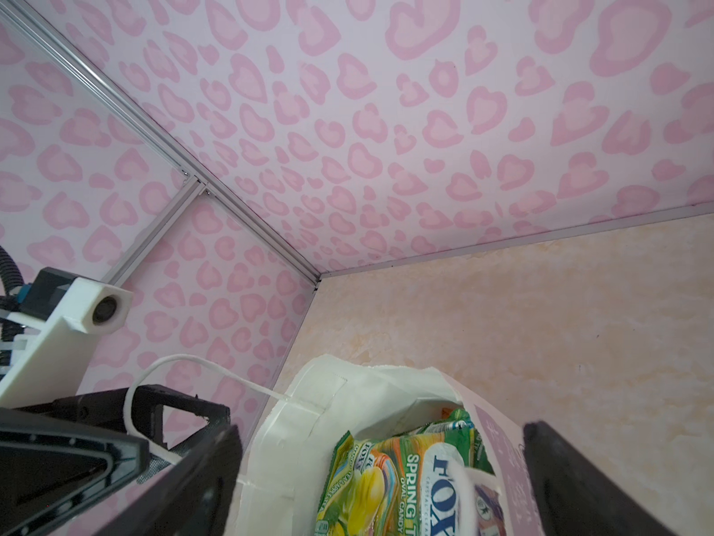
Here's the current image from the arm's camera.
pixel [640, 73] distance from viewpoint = 32.4cm.
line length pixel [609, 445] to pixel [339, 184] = 57.6cm.
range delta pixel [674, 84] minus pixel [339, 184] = -32.3cm.
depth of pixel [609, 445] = 30.9cm.
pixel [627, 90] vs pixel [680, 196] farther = Pixel [680, 196].
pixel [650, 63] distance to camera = 31.4cm.
